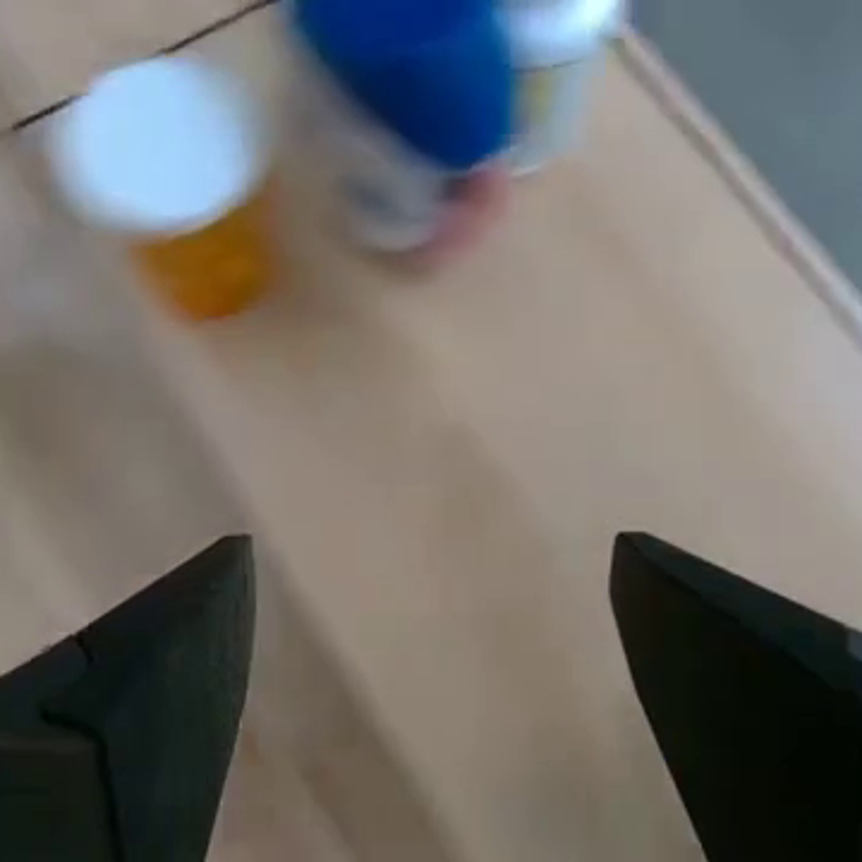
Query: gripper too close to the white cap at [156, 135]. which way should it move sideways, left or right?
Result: right
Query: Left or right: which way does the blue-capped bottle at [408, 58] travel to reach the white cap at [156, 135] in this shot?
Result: left
